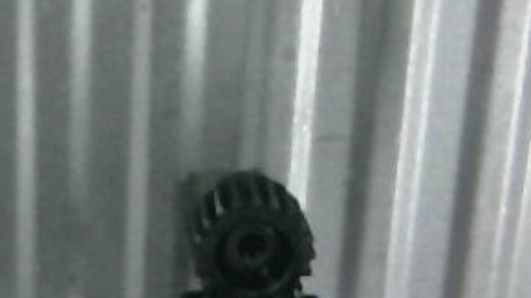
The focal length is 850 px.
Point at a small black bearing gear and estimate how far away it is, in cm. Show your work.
Position in the image: (249, 229)
Edge pixels: (195, 250), (310, 230)
Apparent span = √((310 − 195)² + (250 − 230)²) = 117 px
True span ≈ 2.0 cm
Distance = focal length × true span / apparent span = 850 × 2.0 / 117 = 14.5 cm
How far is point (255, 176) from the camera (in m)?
0.153
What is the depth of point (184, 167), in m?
0.153
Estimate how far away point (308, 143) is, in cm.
15.2
